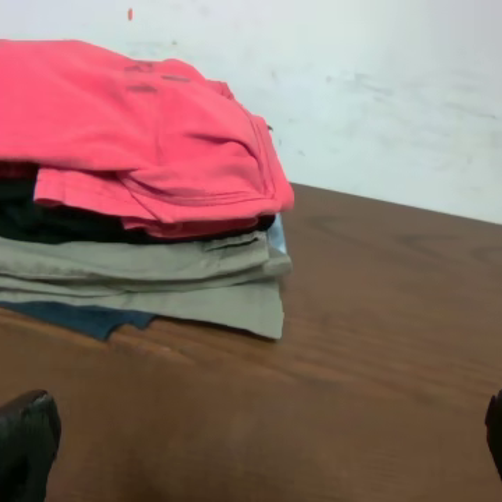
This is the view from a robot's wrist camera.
does the gripper's pointing line pass within 40 mm of the red cloth at x=137, y=133
Answer: no
How much more forward travel do the fingers need to be level with the red cloth at x=137, y=133? Tell me briefly.
Answer: 234 mm in the pointing direction.
